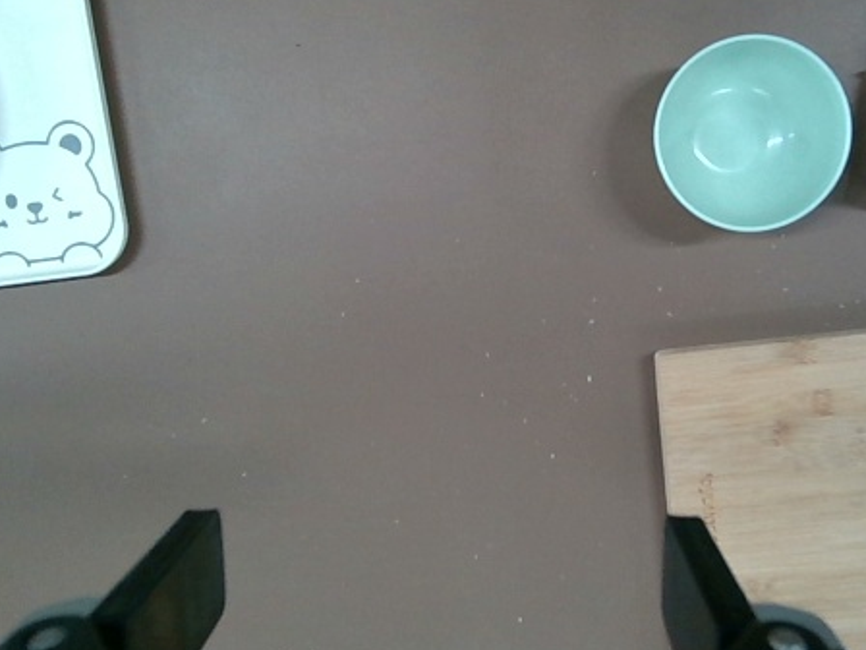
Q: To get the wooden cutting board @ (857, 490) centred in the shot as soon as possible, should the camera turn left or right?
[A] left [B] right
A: B
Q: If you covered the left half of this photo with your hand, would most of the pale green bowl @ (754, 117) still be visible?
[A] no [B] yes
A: B
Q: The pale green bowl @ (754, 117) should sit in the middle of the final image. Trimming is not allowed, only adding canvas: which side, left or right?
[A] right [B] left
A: A
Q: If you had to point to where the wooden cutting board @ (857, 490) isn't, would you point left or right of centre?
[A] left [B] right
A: A
